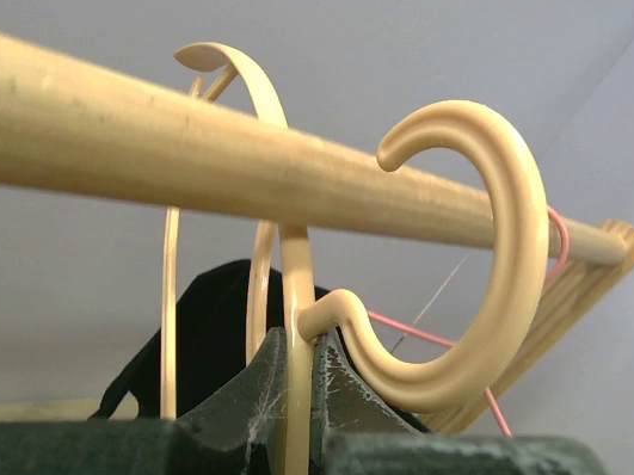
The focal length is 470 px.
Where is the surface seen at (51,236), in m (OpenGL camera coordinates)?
(-0.287, 0.000, -0.509)

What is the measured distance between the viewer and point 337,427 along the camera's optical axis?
32mm

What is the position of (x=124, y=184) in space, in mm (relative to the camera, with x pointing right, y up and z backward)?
(-41, 11, -102)

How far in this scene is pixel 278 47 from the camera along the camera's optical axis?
48.9cm

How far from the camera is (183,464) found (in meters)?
0.039

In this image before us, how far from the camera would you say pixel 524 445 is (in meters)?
0.031

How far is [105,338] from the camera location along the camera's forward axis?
623 mm

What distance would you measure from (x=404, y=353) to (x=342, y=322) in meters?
0.905

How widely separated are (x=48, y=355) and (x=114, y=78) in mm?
613

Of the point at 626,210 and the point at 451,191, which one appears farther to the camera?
the point at 626,210

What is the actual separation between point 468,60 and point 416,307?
0.493 metres

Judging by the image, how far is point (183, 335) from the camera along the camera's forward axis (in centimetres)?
42.0

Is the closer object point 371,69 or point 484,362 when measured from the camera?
point 484,362

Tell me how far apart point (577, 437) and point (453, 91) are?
1.821 ft

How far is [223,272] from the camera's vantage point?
41.7cm

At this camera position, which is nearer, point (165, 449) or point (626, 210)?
point (165, 449)

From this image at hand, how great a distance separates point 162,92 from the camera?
0.343ft

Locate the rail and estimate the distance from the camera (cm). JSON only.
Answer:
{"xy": [124, 136], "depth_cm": 9.6}
